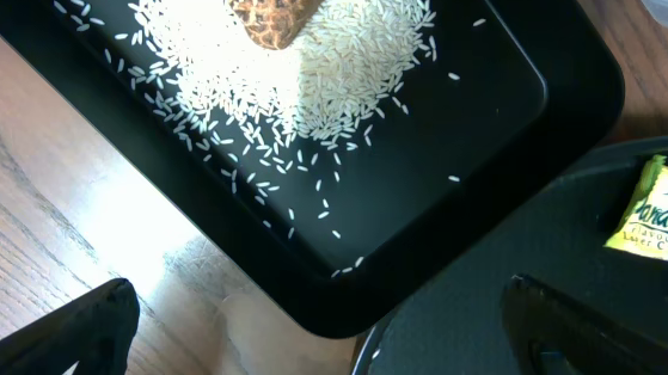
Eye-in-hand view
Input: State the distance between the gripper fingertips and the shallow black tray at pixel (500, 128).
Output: ~6.4 inches
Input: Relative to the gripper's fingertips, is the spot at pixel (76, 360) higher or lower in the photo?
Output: lower
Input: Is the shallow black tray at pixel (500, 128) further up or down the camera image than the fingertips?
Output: up
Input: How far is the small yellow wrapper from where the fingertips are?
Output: ~8.9 inches
